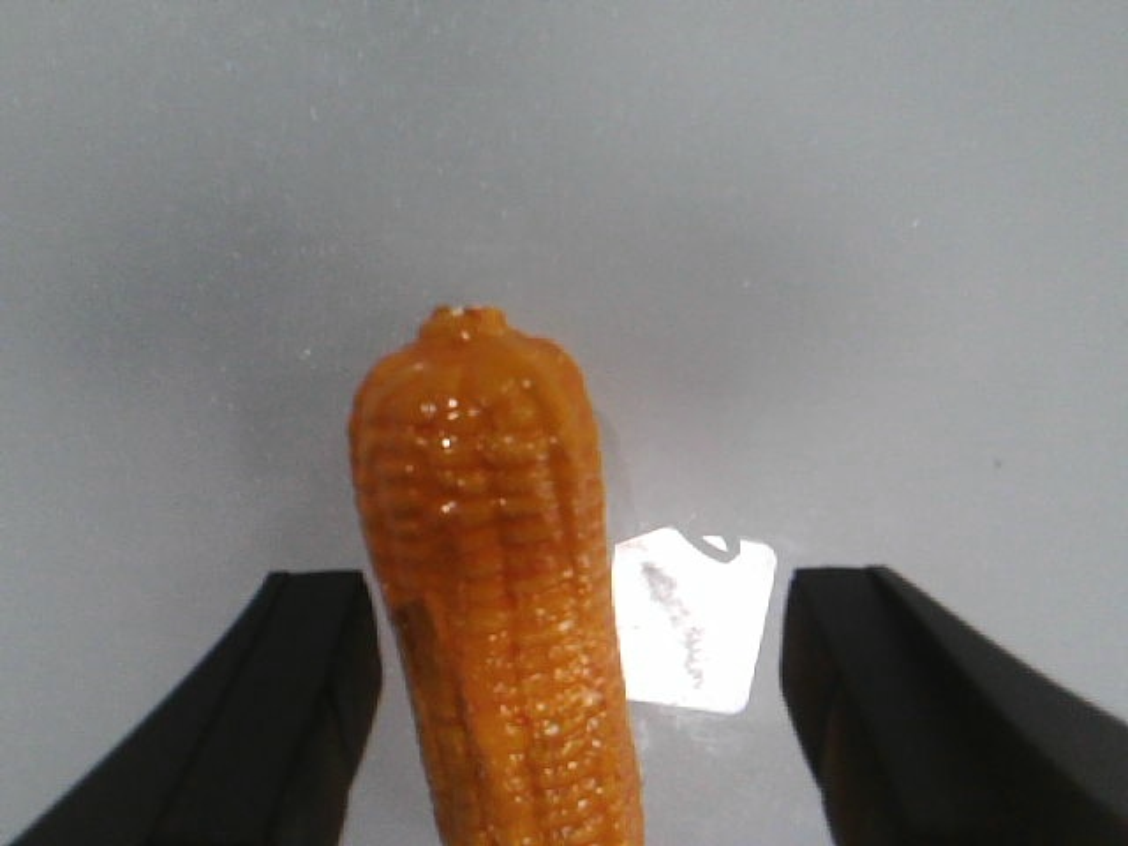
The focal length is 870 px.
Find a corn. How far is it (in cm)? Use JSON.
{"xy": [471, 427], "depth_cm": 13.6}
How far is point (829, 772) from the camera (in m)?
0.094
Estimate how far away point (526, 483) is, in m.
0.137
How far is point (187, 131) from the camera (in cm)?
17.1
